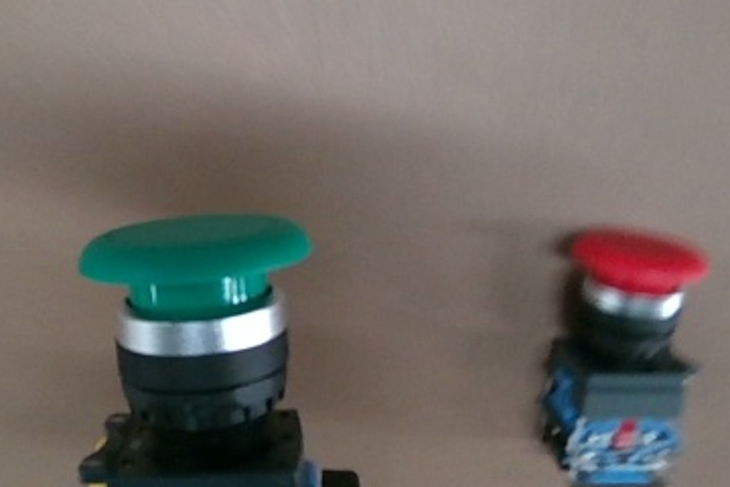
Along the viewing direction, how far away is the green-capped button located at x=203, y=266? (Unit: inches) Roughly is fine. 5 inches
The green-capped button located at x=203, y=266 and the red button located at x=635, y=262: distance? (Unit: inches) Roughly is fine. 6 inches
